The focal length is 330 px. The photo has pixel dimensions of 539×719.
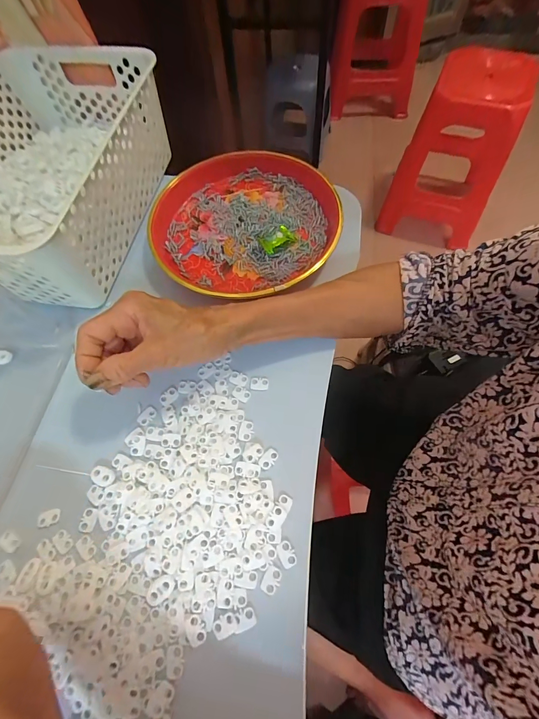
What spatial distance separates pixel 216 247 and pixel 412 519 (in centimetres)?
37.4

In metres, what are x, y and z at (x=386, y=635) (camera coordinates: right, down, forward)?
(0.129, 0.303, 0.361)

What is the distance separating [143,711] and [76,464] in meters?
0.186

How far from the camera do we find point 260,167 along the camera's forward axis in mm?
439

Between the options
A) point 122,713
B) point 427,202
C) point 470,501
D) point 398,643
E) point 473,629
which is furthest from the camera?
point 427,202

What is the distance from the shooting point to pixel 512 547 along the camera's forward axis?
23.4 cm

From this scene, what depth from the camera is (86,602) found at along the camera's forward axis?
245mm

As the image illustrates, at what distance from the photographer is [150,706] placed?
22.0 cm

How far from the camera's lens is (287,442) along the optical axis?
0.994 ft

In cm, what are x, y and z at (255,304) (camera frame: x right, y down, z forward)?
(-1.3, -4.8, 28.6)

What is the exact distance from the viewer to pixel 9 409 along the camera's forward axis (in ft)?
1.066

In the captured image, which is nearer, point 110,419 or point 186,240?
point 110,419

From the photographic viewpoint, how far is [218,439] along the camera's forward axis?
0.973ft

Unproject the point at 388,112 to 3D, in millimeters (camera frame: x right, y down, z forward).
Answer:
(731, -1517, 2014)

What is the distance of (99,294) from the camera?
36.1 centimetres

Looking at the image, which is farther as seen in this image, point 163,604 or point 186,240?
point 186,240

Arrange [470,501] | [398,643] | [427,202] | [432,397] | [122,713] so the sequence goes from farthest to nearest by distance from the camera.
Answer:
1. [427,202]
2. [432,397]
3. [398,643]
4. [470,501]
5. [122,713]

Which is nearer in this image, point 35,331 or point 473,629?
point 473,629

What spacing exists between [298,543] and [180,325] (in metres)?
0.197

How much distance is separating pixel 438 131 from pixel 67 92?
113.8 cm

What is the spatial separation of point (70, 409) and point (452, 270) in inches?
15.25

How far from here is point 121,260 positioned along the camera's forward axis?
0.391m

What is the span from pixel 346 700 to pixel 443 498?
740 mm
